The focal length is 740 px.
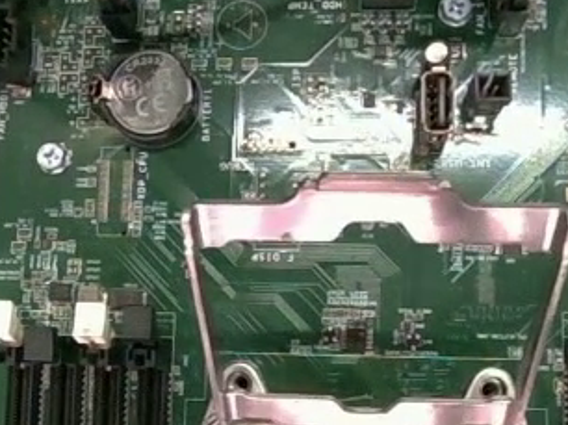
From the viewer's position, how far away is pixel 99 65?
18.2 cm

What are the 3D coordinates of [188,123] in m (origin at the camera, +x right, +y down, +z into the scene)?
(-0.022, -0.021, 0.175)

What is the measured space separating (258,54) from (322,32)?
0.02m

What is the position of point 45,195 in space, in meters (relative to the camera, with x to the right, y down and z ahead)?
(-0.057, -0.004, 0.177)

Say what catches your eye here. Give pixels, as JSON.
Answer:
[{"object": "cpu cover", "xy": [377, 216]}]

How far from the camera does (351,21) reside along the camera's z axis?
0.18 m

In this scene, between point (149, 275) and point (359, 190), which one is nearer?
point (359, 190)

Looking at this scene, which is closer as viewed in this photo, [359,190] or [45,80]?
[359,190]

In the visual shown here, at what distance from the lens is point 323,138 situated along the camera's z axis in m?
0.17

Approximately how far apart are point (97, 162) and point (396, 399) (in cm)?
8.9

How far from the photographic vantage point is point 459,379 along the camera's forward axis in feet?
0.53

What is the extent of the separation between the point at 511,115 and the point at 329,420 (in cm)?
8.1

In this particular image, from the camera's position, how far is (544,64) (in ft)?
0.57

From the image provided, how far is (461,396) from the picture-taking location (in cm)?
15.9

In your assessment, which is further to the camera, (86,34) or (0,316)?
(86,34)

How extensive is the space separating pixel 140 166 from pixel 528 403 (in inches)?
4.08

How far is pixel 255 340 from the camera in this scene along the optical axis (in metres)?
0.17

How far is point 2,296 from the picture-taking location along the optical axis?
173mm
